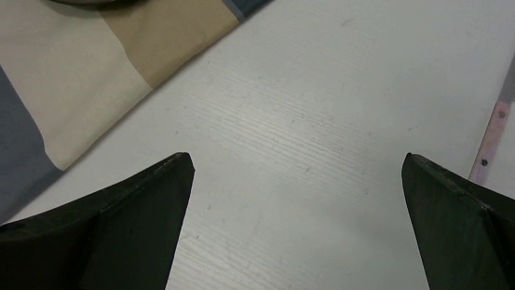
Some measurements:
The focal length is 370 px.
**Question:** The knife at <511, 97>, left of the hand or right of it?
**Answer:** right

**Question:** find the forward offset of the knife at <511, 97> from the fingertips along the gripper's axis
**Answer:** 0.139 metres

